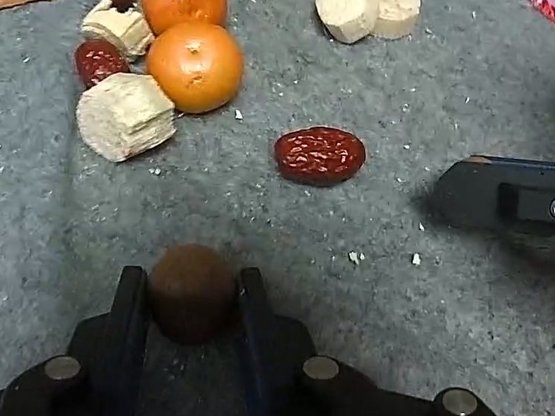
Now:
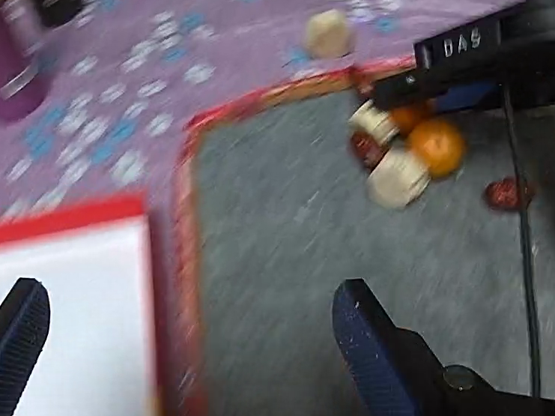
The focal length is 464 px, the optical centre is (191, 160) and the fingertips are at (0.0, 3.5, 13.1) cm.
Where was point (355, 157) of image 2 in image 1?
[77, 81]
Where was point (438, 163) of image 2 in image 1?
[190, 89]
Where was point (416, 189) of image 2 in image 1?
[152, 133]
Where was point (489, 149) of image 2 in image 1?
[293, 80]
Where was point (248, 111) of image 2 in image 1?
out of view
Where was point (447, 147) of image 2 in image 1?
[210, 62]
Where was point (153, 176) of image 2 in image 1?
out of view
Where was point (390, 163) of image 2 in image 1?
[109, 85]
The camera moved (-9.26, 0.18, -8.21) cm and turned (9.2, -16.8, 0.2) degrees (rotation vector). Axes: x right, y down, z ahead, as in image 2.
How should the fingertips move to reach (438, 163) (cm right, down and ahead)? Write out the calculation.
In image 1: (190, 89)
Lens distortion: too large to triangulate
Depth by eye ~ 23.5 cm
Right of the camera ~ 13.9 cm
Down from the camera ~ 0.2 cm
Offset = (right, down, depth) - fingertips = (13.9, 0.2, 23.5) - (0.0, 3.5, 13.1) = (13.9, -3.3, 10.4) cm
Is that point where the fingertips would close? no
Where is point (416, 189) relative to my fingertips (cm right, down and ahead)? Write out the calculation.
In image 1: (152, 133)
Lens distortion: too large to triangulate
Depth by eye ~ 23.0 cm
Right of the camera ~ 12.2 cm
Down from the camera ~ 1.5 cm
Offset = (right, down, depth) - fingertips = (12.2, 1.5, 23.0) - (0.0, 3.5, 13.1) = (12.2, -2.0, 9.9) cm
Is that point where the fingertips would close? no
